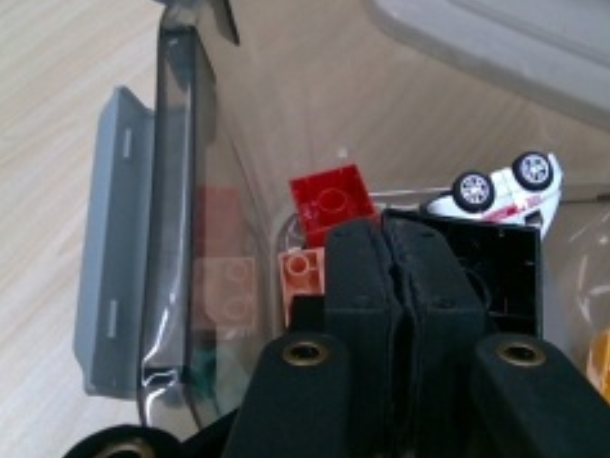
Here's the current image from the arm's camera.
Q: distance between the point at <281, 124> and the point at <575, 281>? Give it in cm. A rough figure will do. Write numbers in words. seventeen centimetres
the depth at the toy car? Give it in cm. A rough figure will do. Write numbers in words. twenty-two centimetres
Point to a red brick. <338, 199>
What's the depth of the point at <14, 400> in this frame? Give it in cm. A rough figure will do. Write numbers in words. twenty-four centimetres
